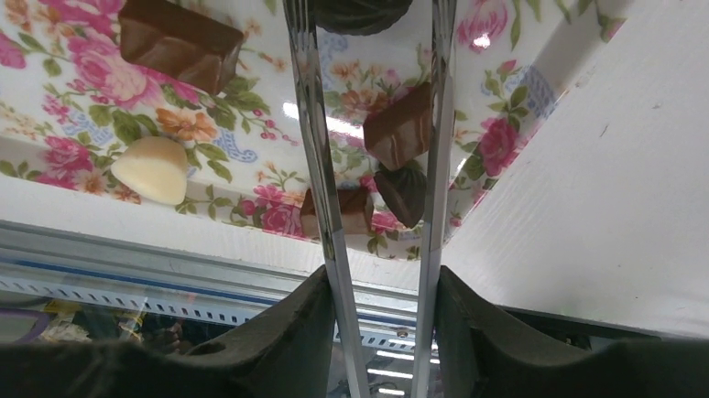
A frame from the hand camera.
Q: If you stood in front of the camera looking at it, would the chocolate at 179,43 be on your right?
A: yes
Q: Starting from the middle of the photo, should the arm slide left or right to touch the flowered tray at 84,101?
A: left
